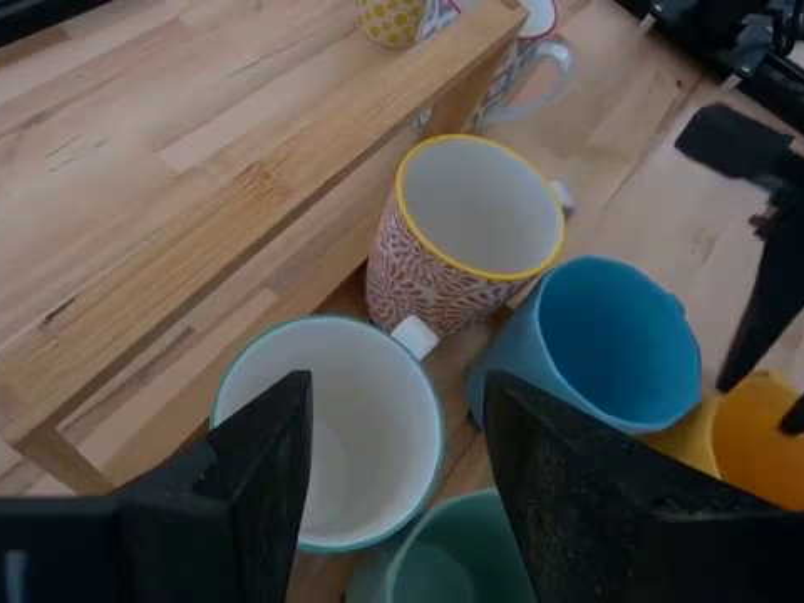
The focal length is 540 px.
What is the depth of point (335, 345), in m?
0.215
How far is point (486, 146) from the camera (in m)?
0.274
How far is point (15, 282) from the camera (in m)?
0.297
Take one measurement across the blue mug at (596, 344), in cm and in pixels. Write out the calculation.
Real span ≈ 9.8 cm
Edge pixels: (493, 341), (697, 347)
Apparent span = √((697 - 493)² + (347 - 341)²) = 204 px
